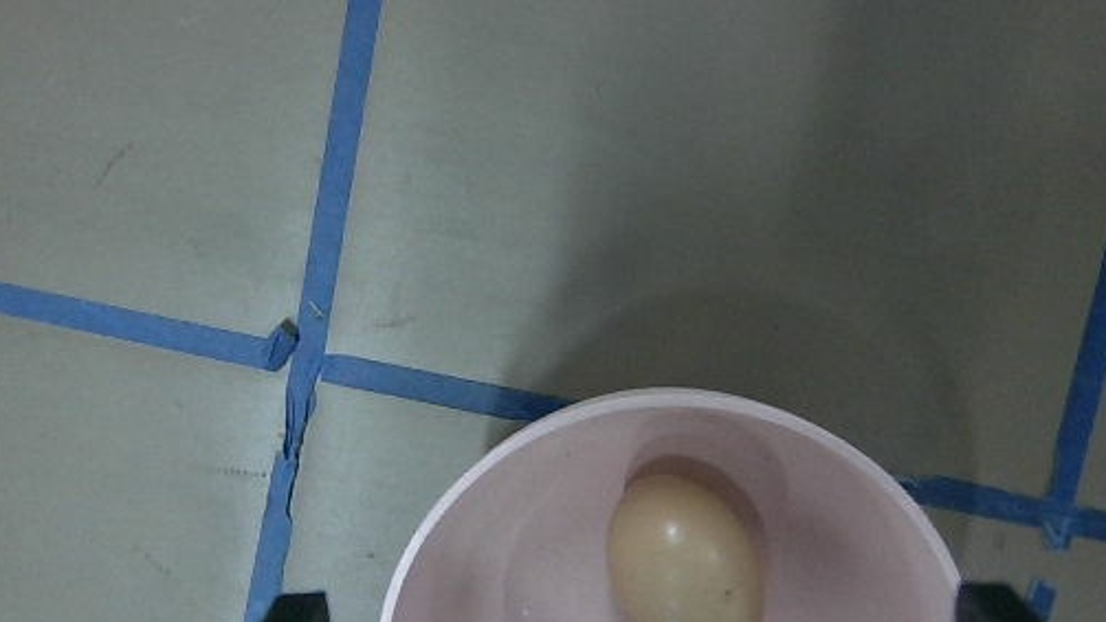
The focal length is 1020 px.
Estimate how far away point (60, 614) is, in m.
0.333
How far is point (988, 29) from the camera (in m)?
0.301
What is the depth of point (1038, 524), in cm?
31.6
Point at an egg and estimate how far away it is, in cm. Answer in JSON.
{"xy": [682, 572], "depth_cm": 28.3}
